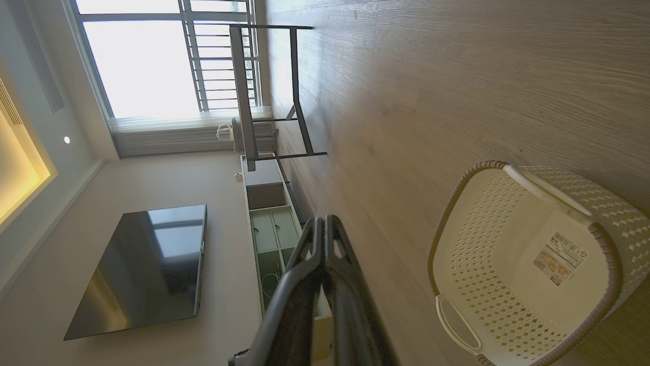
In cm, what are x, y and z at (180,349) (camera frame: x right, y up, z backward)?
(-81.4, -94.3, -151.1)

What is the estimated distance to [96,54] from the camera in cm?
285.2

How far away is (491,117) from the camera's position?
0.529 m

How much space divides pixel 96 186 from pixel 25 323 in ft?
5.231

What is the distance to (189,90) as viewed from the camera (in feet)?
11.027

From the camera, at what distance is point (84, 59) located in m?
2.696

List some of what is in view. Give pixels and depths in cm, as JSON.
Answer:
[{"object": "basket", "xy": [520, 267], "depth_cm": 48.1}, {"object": "television", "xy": [146, 267], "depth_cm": 186.4}, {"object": "dark-legged table", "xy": [242, 92], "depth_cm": 133.8}]

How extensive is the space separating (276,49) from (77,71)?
204.5 centimetres

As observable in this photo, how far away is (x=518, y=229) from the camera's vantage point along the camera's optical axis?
453 mm

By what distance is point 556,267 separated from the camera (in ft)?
1.402

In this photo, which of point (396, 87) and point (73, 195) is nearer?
point (396, 87)

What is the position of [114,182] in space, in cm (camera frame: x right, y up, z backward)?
(-227.6, 0.9, -286.3)

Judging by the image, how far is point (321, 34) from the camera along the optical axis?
1.440 meters

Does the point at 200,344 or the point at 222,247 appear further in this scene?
the point at 222,247

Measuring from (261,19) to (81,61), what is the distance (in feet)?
6.330

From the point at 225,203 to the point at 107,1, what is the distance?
2477mm

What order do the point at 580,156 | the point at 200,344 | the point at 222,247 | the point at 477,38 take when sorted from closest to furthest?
the point at 580,156
the point at 477,38
the point at 200,344
the point at 222,247

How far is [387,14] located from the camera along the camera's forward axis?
0.825 meters
